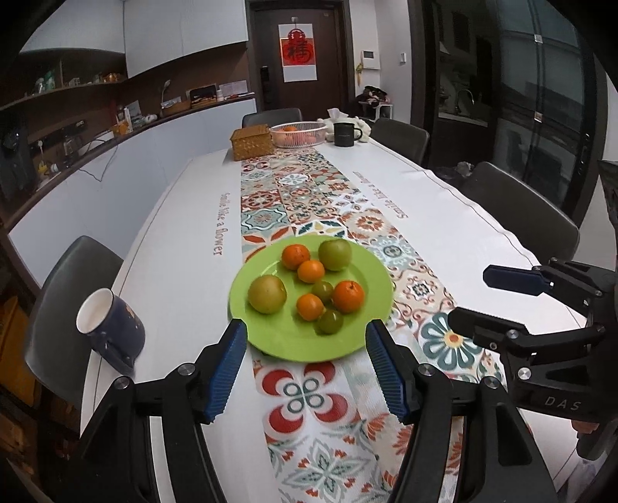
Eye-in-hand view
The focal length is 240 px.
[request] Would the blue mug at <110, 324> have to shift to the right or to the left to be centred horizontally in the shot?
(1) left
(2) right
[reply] 2
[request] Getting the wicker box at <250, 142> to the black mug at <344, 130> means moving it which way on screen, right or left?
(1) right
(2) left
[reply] 1
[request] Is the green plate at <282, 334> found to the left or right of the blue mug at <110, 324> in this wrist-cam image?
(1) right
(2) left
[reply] 1
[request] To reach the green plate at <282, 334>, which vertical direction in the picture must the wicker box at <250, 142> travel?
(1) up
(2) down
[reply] 2
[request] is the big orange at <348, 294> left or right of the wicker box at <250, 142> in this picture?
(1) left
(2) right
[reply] 2
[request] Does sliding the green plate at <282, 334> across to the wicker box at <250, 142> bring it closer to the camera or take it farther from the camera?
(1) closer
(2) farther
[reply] 2
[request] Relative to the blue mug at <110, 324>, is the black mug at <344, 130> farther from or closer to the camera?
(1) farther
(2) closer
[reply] 1
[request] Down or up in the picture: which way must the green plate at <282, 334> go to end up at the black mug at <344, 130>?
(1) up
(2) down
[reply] 1
